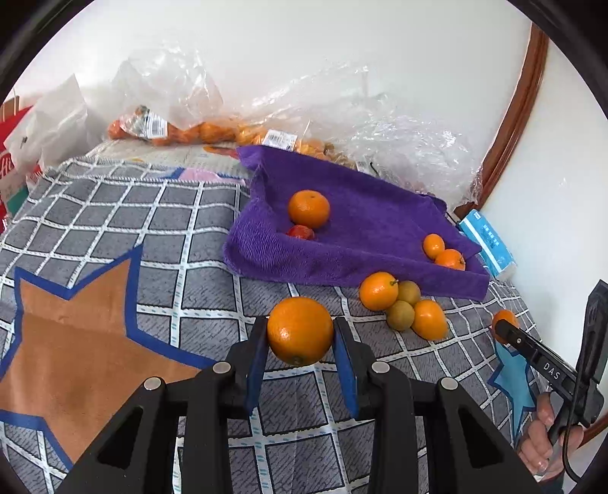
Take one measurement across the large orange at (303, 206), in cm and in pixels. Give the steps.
Actual size ~ 4.1 cm
Edges: (288, 202), (329, 214)
Size in pixels = sqrt((329 - 288)**2 + (214 - 202)**2) = 43 px
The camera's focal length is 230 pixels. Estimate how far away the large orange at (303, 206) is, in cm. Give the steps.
Distance = focal length * actual size / size in pixels = 230 * 4.1 / 43 = 21.9 cm
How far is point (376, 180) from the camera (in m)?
0.35
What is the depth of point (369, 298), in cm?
17.6
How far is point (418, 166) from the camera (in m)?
0.38
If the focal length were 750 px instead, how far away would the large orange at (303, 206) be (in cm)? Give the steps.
Distance = focal length * actual size / size in pixels = 750 * 4.1 / 43 = 71.5 cm
